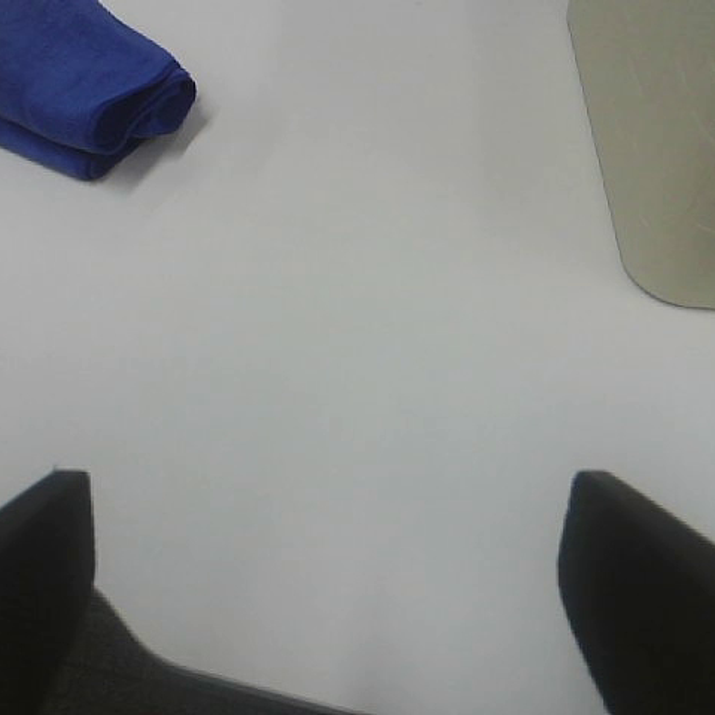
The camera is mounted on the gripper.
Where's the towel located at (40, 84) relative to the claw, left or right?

Left

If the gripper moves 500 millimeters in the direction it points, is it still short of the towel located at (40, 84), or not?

No

